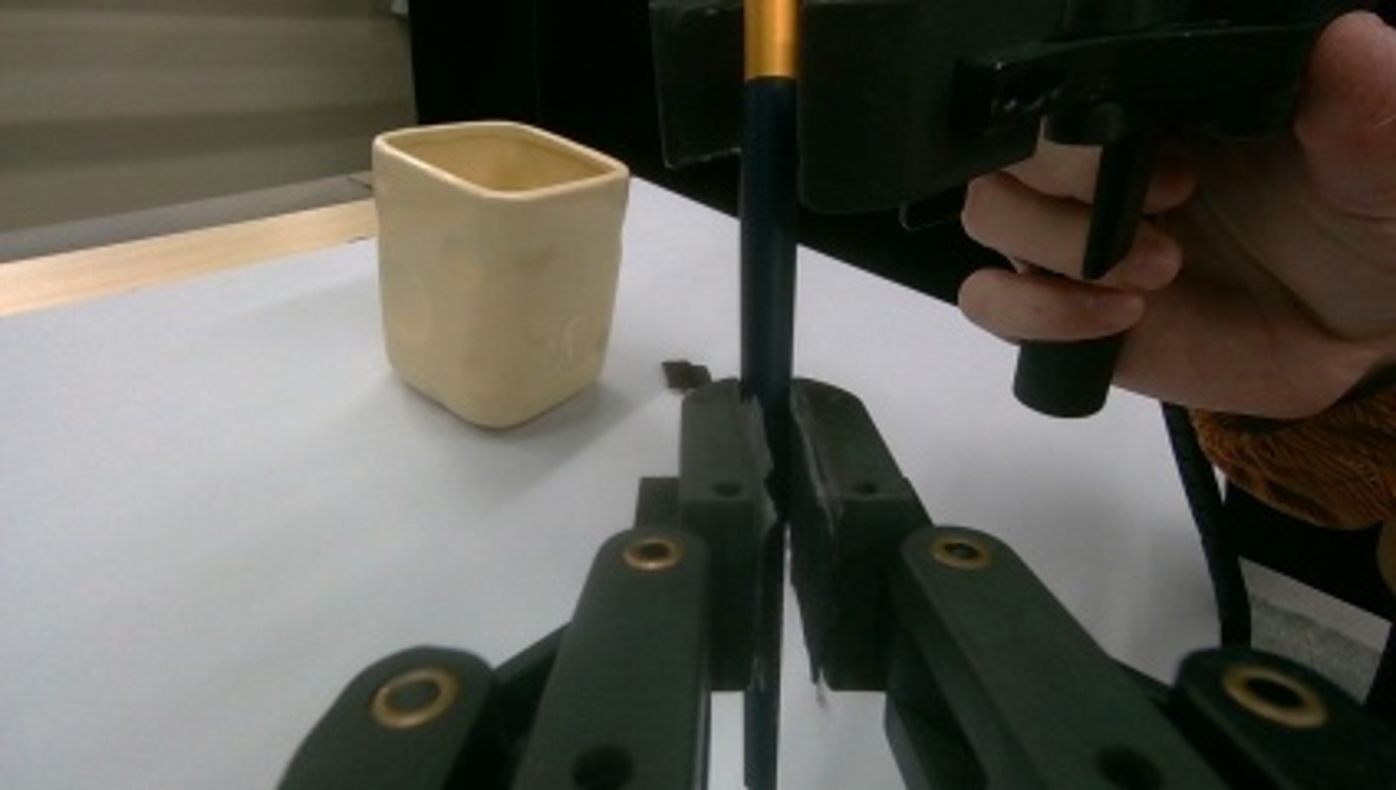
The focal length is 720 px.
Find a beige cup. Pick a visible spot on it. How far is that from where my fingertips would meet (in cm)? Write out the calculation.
Where the fingertips would meet: pixel (760, 443), depth ≈ 11.4 cm
Beige cup: pixel (502, 199), depth ≈ 25.4 cm
Forward = object depth − fingertip depth = 25.4 − 11.4 = 14.0 cm
Right of the fingertips ≈ -8.0 cm
Down from the fingertips ≈ -7.8 cm
Distance = √(forward² + right² + down²) = √(14.0² + (-8.0)² + (-7.8)²) = 17.9 cm
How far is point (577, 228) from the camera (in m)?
0.283
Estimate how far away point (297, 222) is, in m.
0.499
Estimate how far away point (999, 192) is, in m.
0.175
